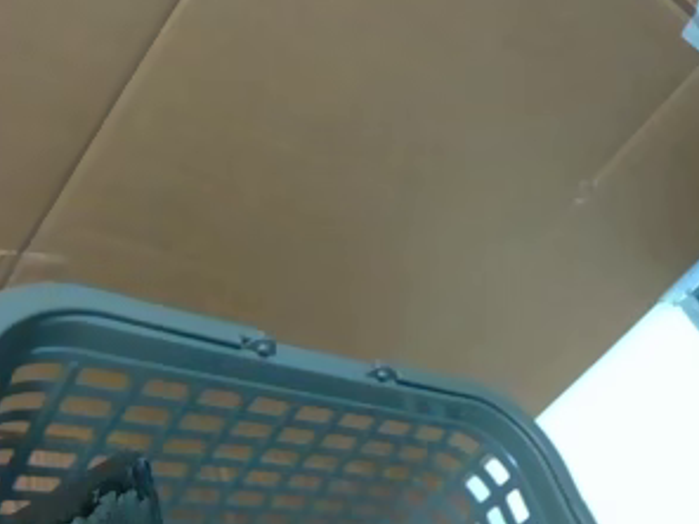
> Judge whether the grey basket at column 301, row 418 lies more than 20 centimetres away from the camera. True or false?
true
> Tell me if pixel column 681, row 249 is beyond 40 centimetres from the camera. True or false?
true
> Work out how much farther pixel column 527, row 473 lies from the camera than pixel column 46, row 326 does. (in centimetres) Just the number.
17.0
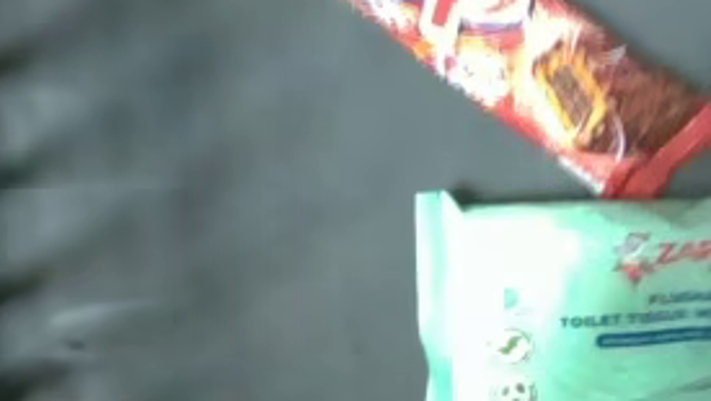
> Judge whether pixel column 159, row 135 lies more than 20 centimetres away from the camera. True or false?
true
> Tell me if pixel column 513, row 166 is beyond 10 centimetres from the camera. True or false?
true
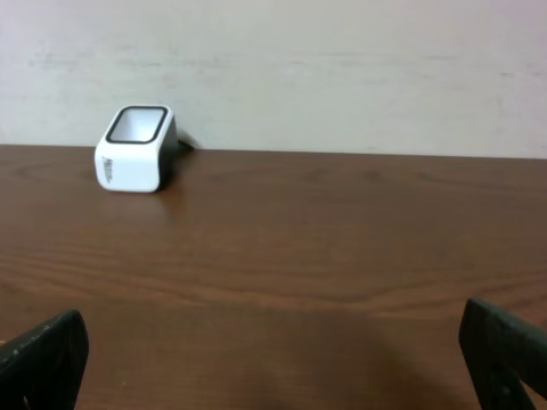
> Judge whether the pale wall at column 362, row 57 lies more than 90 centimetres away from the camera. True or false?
false
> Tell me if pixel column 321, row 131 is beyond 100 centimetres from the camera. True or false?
false
